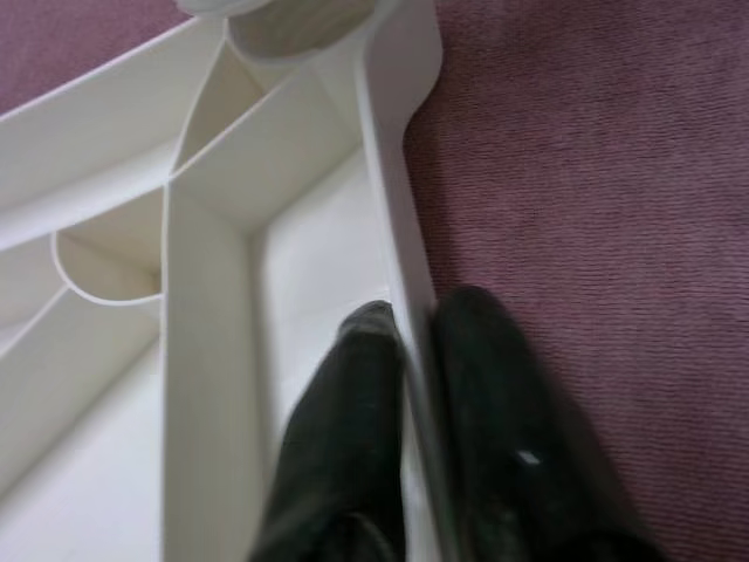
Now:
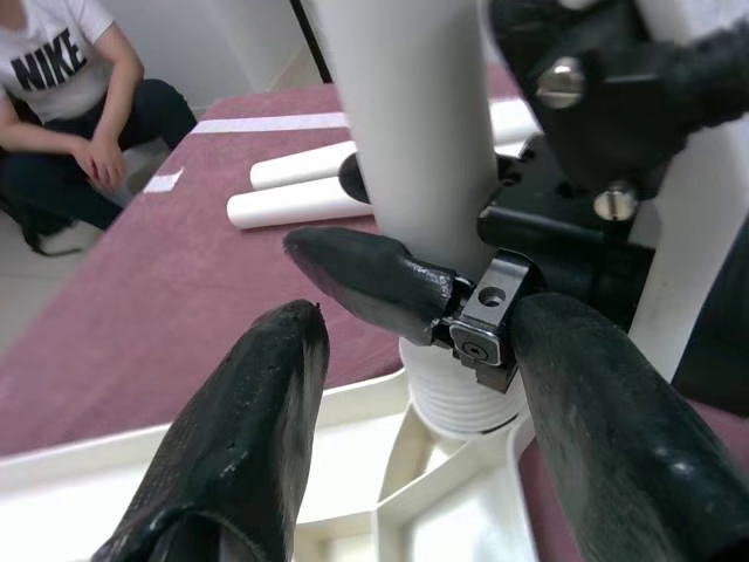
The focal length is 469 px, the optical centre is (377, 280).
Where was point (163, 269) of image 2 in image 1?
out of view
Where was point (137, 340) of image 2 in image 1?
out of view
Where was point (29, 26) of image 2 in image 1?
out of view
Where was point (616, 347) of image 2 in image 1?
on the gripper
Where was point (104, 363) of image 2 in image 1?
out of view
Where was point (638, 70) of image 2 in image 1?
out of view
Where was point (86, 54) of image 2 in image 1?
out of view
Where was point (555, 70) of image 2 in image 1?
out of view
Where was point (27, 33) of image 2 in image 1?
out of view
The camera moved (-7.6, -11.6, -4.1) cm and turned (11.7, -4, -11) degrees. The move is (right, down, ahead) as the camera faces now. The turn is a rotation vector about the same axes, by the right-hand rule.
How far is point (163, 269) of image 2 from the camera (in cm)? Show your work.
Same point in image 1: out of view, so can't triangulate
Depth ≈ 39.2 cm
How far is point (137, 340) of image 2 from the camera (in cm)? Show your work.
Same point in image 1: out of view, so can't triangulate
Depth ≈ 34.8 cm
